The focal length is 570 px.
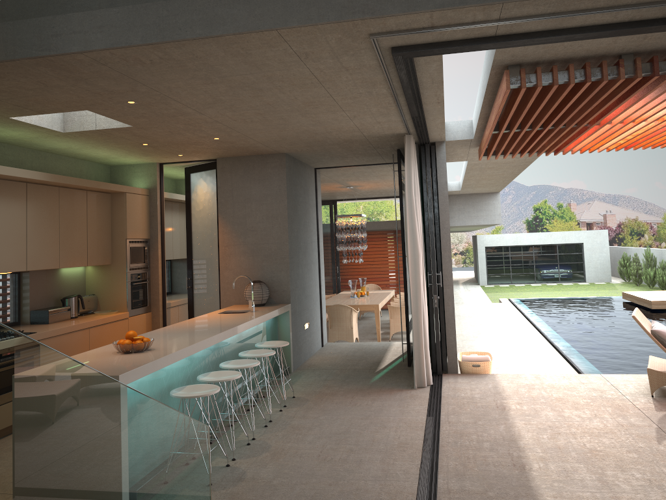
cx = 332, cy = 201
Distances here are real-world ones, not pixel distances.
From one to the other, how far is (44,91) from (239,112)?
1662 millimetres

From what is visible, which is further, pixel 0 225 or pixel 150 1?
pixel 0 225

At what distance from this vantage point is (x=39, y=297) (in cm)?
682

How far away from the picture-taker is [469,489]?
3.93m

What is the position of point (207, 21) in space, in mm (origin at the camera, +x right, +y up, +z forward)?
(-750, 1075, 3424)

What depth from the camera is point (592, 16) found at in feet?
11.0

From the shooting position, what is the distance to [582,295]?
2431 centimetres

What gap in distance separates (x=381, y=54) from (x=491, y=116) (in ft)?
7.10

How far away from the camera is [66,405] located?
121cm

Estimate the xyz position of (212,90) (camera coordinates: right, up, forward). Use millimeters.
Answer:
(-968, 889, 4613)

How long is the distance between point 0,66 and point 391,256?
17172 mm

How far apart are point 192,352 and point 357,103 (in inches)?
102

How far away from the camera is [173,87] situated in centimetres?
447

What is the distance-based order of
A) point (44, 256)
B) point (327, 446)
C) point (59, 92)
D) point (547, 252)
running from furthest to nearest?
point (547, 252) > point (44, 256) > point (327, 446) > point (59, 92)

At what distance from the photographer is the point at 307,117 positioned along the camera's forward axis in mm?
5734

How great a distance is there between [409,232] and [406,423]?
7.26 feet

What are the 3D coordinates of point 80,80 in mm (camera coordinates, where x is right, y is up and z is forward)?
(-1836, 883, 4187)

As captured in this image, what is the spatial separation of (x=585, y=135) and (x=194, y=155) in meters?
4.92

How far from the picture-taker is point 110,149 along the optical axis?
705cm

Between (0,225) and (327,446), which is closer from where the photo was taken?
(327,446)

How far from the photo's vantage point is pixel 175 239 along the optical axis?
9451mm

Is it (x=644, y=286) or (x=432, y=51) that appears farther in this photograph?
(x=644, y=286)

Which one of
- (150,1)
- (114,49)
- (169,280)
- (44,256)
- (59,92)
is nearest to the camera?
(114,49)
